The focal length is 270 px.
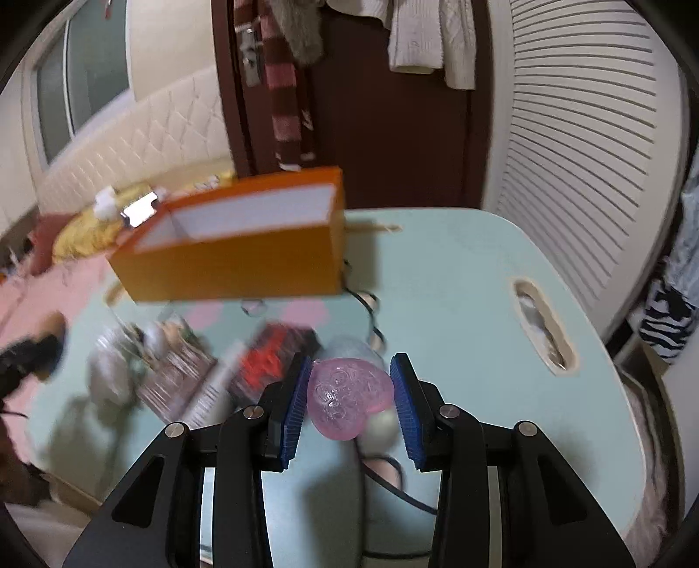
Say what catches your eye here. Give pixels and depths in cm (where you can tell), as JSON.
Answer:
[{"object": "patterned card box", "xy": [175, 370], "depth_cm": 14.8}, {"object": "orange box", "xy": [237, 266], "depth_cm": 19.2}, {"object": "clear heart", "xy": [350, 345]}, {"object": "pink see-through heart", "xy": [344, 401]}, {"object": "white tube", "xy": [209, 394], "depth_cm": 14.0}]

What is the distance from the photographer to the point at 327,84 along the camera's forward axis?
0.584 meters

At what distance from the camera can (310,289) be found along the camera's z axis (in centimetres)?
20.8

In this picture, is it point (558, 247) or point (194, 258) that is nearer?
point (194, 258)

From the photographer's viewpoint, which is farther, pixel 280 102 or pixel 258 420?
pixel 280 102

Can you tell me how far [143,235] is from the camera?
0.832ft

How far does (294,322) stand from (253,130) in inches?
30.32

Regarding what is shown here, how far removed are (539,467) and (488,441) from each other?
0.065 ft

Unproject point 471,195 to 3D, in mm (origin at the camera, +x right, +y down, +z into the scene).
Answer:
(395, -309, 754)

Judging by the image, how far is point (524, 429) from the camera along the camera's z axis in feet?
0.201

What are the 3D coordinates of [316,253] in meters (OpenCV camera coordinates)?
(-0.021, -0.027, 0.182)

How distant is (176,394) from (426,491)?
0.509ft

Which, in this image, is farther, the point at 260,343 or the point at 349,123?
the point at 349,123

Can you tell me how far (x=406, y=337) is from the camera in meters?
0.182

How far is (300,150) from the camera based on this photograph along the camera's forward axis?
656 millimetres

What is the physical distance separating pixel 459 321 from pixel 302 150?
665 mm

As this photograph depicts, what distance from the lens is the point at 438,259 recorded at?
0.802ft

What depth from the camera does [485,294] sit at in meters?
0.204
